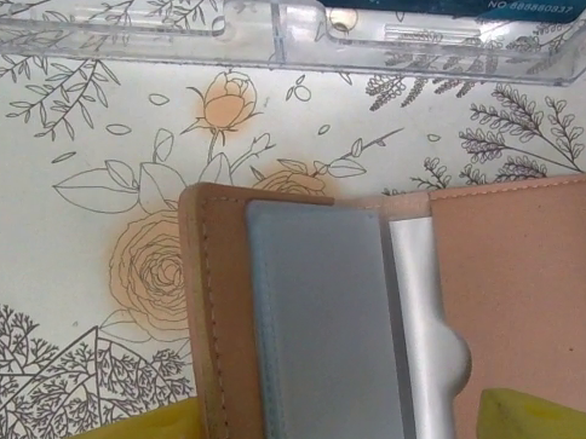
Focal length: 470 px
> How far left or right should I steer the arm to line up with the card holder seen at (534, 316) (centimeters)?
5.7 right
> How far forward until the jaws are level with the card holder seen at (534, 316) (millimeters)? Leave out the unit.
52
